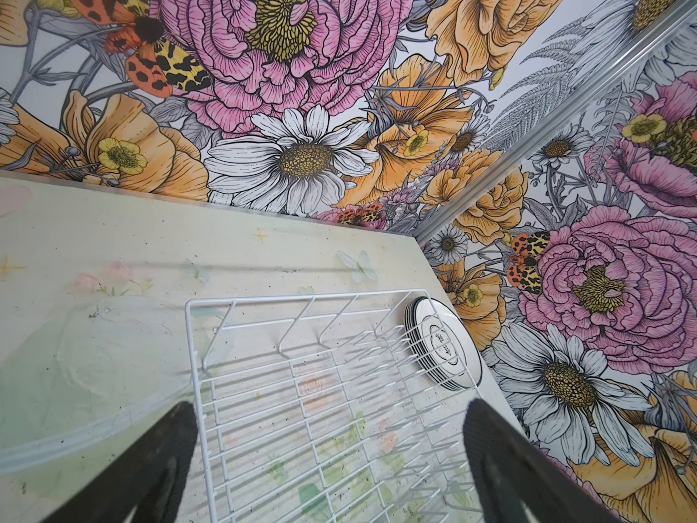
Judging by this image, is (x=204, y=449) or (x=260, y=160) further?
(x=260, y=160)

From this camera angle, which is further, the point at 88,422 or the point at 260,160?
the point at 260,160

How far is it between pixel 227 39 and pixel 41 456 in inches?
17.35

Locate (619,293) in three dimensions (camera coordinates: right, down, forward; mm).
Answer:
(602, 65, 693)

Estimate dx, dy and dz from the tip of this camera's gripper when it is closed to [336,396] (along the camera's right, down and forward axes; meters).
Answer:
(-0.015, 0.150, 0.371)

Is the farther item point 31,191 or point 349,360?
point 349,360

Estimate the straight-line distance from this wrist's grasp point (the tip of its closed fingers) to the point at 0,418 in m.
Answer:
0.338

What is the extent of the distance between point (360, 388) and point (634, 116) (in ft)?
2.650

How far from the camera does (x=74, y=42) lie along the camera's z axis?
28.6cm

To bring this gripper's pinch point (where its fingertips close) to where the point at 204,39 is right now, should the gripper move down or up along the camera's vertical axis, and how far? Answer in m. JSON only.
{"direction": "up", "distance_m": 0.296}

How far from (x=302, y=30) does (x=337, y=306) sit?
42.1 centimetres

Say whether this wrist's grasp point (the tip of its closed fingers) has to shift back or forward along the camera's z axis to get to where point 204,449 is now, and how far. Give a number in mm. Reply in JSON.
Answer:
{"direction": "forward", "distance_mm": 131}

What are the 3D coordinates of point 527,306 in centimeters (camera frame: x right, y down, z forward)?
(47.4, 11.1, 81.7)

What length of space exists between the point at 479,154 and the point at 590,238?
1.042ft

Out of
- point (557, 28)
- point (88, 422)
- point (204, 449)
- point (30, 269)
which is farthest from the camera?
point (557, 28)

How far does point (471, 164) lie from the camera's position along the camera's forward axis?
80.9 cm

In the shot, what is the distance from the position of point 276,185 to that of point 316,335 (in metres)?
0.282

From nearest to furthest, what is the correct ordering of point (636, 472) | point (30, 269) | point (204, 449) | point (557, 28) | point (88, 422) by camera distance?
point (204, 449)
point (88, 422)
point (30, 269)
point (557, 28)
point (636, 472)

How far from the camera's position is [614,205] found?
0.699m

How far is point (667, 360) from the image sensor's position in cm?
64.4

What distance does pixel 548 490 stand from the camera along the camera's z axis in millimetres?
68

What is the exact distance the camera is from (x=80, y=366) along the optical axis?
0.290 meters

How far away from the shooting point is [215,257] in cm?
46.1

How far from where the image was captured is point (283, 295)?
0.508 metres

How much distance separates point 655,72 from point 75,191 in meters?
1.099

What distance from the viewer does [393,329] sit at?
0.649m

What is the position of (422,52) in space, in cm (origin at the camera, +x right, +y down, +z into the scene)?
(11.8, -31.7, 47.2)
